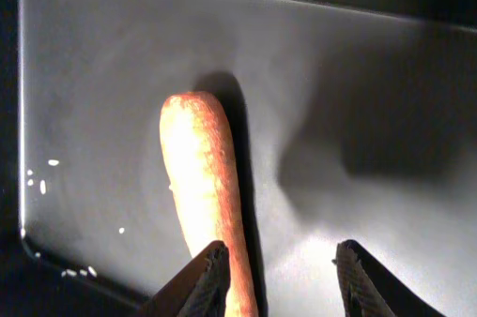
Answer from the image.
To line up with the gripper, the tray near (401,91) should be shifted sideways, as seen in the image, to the left.
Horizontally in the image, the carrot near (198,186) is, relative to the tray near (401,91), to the left.
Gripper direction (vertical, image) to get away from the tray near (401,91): down.
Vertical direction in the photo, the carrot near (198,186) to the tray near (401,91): up.
